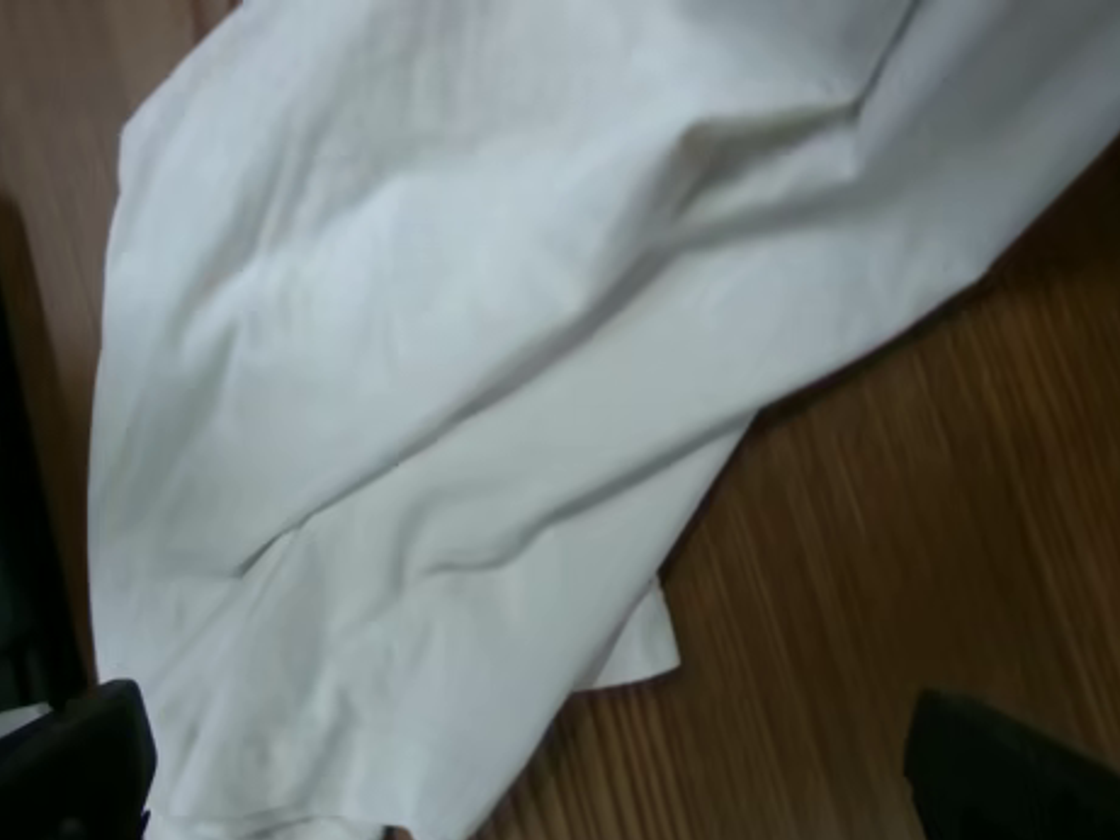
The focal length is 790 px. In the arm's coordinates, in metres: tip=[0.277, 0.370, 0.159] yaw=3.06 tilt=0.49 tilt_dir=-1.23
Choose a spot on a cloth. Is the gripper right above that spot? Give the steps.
Cloth: pixel (513, 229)
Going straight down, the gripper lands at: (655, 552)
Offset right in the picture ≈ -0.046 m
Offset up in the picture ≈ 0.105 m
Picture right, in the arm's axes = (cos(yaw), sin(yaw)) = (cos(3.06), sin(3.06)) = (-0.997, 0.082)
Picture up, in the arm's axes = (-sin(yaw), cos(yaw)) = (-0.082, -0.997)
Move = offset right · picture right + offset up · picture up = -0.046 · (-0.997, 0.082) + 0.105 · (-0.082, -0.997) = (0.037, -0.108) m
Target = tip + move = (0.277, 0.370) + (0.037, -0.108) = (0.314, 0.262) m
Distance to move = √(0.037² + (-0.108)²) = 0.114 m
Lined up (within 0.02 m)? 0.114 ≥ 0.02, so no
